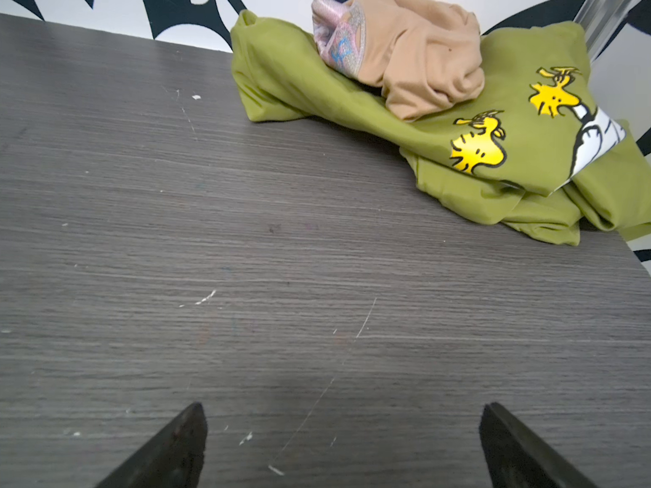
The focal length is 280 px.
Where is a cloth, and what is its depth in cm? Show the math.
Position in the image: (405, 46)
Opposite edges: (322, 60), (481, 60)
Apparent size = 481 - 322 = 159 px
Real size ~ 11.3 cm
Depth = focal length * real size / apparent size = 280 * 11.3 / 159 = 19.9 cm
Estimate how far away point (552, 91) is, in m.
0.190
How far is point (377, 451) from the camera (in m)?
0.130
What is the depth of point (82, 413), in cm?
12.2
